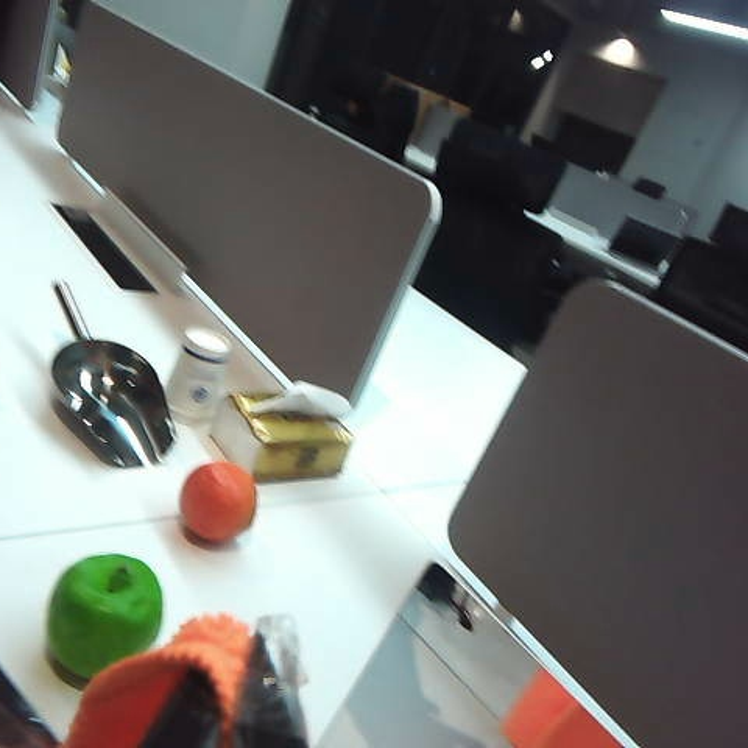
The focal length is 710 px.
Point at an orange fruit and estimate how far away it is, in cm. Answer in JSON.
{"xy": [217, 491], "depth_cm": 63.7}
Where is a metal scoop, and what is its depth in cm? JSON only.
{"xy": [109, 401], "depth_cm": 76.6}
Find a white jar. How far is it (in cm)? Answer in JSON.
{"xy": [197, 385], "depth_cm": 82.5}
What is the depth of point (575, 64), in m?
5.294
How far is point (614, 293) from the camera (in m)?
0.622
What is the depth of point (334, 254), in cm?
91.5
